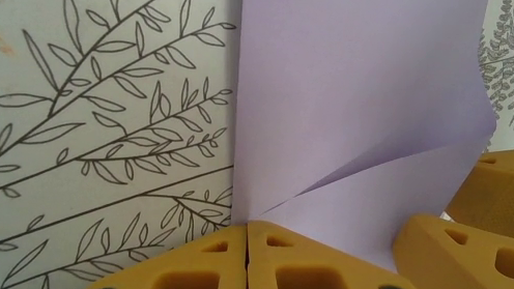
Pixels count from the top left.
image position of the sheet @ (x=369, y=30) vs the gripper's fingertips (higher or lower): higher
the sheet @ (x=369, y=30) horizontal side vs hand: right
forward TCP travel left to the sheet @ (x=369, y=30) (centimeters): 2.4
